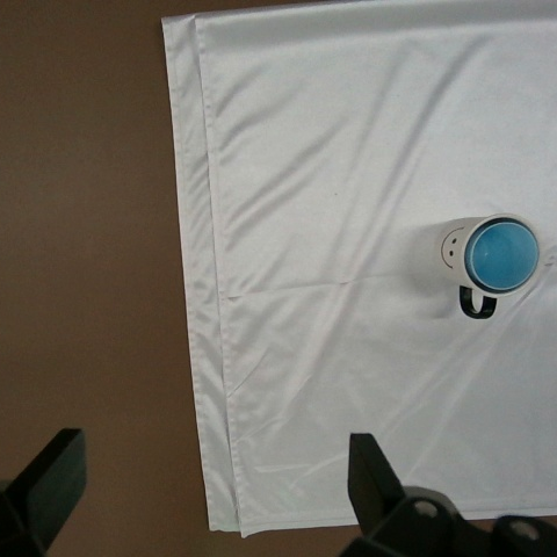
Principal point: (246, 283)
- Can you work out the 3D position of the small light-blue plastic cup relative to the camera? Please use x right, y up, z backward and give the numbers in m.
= 0.294, 0.033, -0.515
